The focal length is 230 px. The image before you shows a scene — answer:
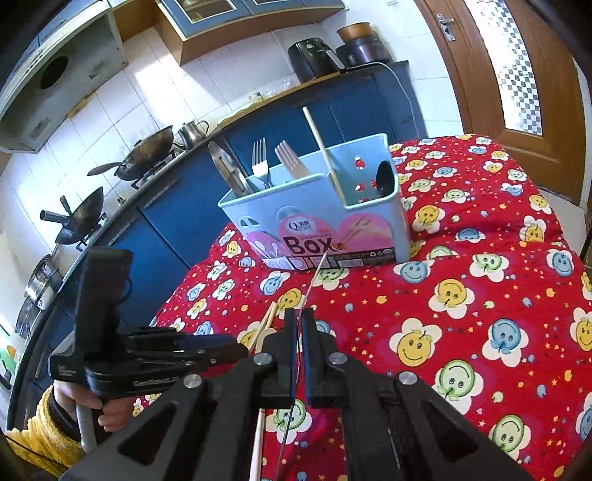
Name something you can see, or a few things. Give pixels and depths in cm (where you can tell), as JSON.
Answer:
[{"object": "wooden door", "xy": [518, 74]}, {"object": "light blue utensil box", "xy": [322, 226], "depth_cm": 20.5}]

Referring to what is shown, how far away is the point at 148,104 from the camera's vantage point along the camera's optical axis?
31.94 inches

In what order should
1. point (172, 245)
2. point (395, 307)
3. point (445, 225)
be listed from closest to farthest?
1. point (395, 307)
2. point (445, 225)
3. point (172, 245)

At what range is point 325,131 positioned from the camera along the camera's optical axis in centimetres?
85.8

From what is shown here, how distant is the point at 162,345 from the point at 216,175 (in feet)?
2.201

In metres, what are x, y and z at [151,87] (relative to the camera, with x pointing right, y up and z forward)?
(-0.784, 0.917, 0.775)

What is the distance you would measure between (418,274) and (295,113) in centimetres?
83.1

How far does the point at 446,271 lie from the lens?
0.166 metres

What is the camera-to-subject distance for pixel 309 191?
181 millimetres

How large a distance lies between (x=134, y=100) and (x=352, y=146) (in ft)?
4.284

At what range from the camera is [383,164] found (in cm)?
19.4

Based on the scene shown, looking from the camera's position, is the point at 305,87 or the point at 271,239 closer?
the point at 271,239

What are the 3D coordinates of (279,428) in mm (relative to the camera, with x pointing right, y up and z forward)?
(-14, -132, 138)

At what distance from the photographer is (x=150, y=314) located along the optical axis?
753 millimetres

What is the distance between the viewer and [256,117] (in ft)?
2.299

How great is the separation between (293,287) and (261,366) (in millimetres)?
175

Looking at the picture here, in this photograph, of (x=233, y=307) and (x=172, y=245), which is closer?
(x=233, y=307)

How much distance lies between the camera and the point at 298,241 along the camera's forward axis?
0.231 m
